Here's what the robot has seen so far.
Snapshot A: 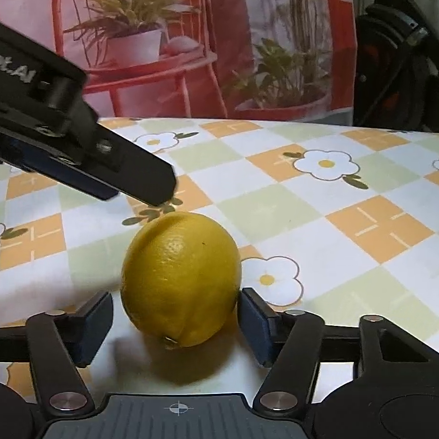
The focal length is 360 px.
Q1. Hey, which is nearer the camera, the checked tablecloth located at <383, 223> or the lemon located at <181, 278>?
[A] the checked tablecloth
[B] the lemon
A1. B

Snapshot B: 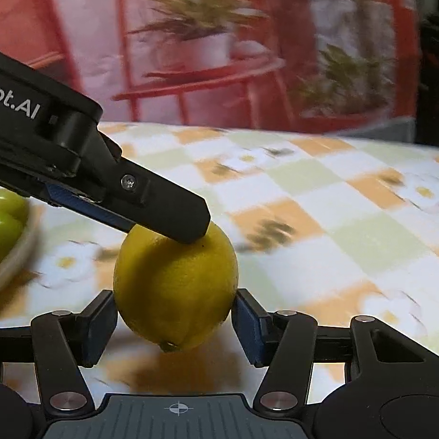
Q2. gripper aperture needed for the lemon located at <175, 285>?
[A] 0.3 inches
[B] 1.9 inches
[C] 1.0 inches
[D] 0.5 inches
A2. B

